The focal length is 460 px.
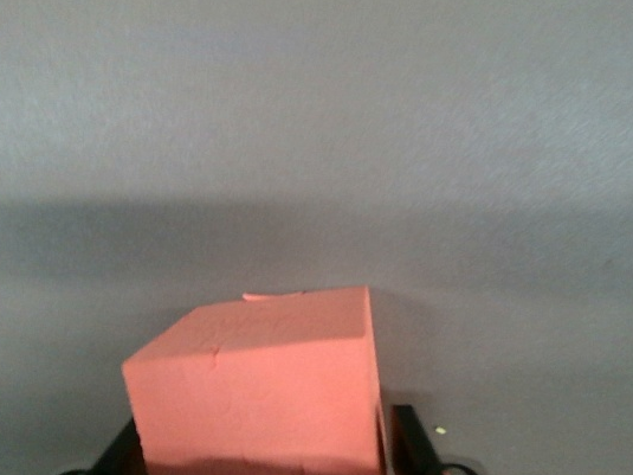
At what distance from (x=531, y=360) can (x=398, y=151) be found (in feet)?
0.283

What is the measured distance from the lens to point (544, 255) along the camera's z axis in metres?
0.155

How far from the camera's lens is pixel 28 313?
17.4 centimetres

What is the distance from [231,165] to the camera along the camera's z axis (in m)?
0.161

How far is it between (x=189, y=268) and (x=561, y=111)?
137mm

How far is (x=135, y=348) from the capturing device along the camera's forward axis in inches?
6.76

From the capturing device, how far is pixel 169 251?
167 mm

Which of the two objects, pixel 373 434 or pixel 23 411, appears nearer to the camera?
pixel 373 434

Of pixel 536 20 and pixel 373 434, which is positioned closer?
pixel 373 434

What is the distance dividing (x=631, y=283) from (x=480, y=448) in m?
0.077

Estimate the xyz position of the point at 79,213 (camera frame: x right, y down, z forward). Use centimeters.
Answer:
(-8.8, -0.9, 16.8)

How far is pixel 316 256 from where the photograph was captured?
0.532 feet

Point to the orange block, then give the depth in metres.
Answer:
(263, 406), 0.111 metres

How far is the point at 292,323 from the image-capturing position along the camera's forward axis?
0.415ft

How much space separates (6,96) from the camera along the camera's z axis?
16.5 cm

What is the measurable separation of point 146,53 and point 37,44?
0.041 metres

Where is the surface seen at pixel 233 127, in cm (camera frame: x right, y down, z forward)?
(-2.9, -3.8, 16.0)

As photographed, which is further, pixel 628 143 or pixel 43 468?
pixel 43 468
